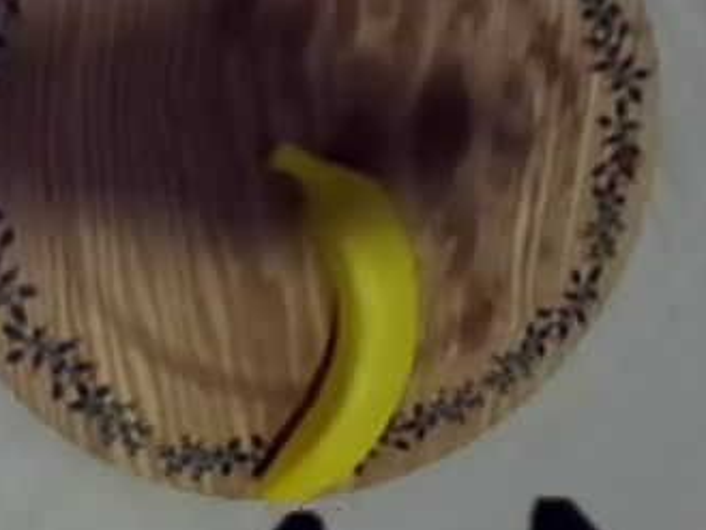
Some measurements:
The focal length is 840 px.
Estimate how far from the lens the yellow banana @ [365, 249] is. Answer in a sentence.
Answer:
That's 12.1 in.
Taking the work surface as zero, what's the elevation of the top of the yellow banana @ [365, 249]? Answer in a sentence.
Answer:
It reaches 1.6 in.
